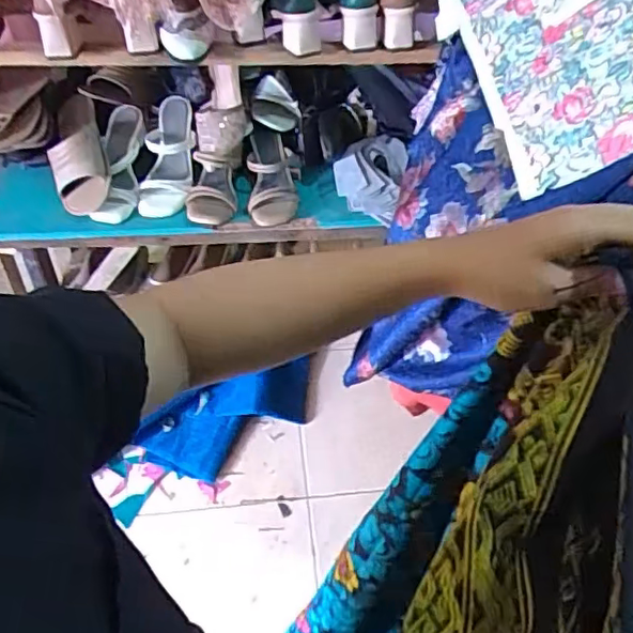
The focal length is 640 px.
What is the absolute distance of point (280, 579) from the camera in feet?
4.407

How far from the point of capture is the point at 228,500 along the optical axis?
144.9 centimetres

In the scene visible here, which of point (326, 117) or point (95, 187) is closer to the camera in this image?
point (95, 187)

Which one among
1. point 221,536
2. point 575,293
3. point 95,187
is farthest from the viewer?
point 221,536

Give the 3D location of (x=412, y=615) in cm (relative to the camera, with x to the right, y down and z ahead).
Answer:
(5.6, 17.6, 37.4)

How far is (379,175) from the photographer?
1.112 m

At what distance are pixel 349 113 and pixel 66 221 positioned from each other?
0.561 meters

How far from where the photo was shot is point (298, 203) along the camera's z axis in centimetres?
111.9

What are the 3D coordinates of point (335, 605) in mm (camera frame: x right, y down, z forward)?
(24, 377, 830)

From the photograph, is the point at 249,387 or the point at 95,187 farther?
the point at 249,387

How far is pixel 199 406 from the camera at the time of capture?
155.3 cm

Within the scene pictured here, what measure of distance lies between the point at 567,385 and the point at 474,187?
45.7 cm

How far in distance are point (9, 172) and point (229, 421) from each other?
2.415 feet

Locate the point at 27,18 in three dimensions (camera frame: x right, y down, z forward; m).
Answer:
(-0.521, -0.536, 1.146)

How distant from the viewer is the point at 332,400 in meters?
1.592

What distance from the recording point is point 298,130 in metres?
1.177

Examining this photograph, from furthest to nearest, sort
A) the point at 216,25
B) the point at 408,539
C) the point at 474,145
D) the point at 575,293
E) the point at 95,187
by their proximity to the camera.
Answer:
the point at 95,187
the point at 216,25
the point at 474,145
the point at 408,539
the point at 575,293

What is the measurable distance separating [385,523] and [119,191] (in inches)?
30.69

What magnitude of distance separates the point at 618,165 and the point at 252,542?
3.525 ft

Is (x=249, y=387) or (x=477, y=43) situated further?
(x=249, y=387)

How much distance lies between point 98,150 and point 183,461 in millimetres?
734

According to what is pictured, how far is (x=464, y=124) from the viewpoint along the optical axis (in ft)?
2.638

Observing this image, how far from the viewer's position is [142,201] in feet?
3.751
